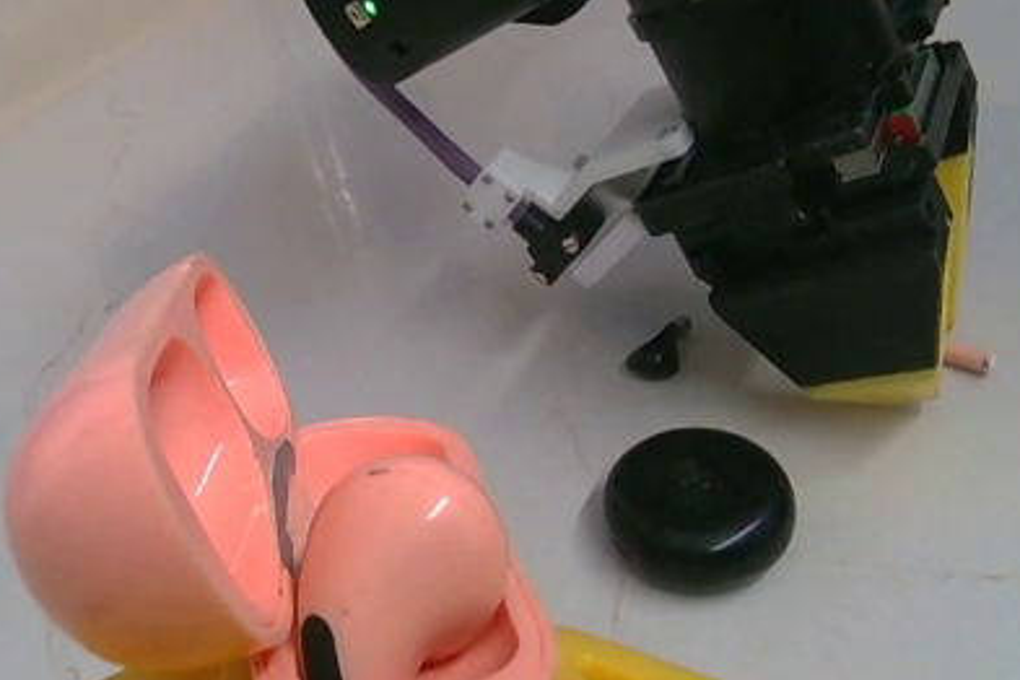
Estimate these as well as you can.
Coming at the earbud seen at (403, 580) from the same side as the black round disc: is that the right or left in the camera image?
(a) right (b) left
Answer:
a
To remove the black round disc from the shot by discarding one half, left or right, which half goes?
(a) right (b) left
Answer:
a
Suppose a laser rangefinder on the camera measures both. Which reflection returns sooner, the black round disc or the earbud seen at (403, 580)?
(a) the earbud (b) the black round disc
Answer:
a
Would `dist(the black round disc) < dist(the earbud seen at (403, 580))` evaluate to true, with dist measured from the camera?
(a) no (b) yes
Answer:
a
